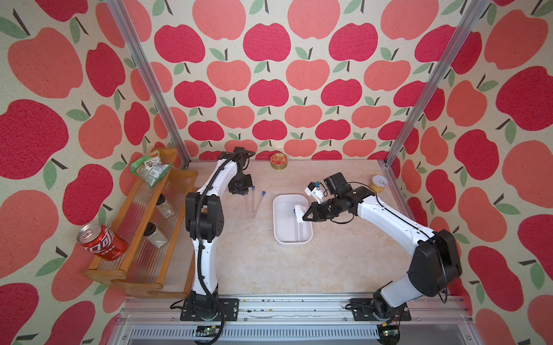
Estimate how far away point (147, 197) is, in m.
0.729
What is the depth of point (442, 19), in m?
0.749
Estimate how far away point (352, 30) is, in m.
0.792
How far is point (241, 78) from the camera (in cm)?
91.4
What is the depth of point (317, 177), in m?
1.150
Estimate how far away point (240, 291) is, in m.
0.801
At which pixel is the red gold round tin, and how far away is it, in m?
(278, 161), 1.177 m
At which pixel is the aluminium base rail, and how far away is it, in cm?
(297, 321), 73.7 cm
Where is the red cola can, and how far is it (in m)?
(100, 239), 0.516 m
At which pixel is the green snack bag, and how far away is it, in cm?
(149, 168), 74.4 cm
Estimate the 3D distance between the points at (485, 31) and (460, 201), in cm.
57.7
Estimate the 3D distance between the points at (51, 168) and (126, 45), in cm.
53.3
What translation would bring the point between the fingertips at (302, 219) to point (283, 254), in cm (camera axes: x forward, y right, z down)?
7.2, -7.2, 16.0
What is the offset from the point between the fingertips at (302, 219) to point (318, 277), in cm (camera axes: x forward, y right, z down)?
1.8, 6.2, 23.2
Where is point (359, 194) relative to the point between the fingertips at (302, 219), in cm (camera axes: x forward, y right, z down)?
-20.0, 13.9, -10.9
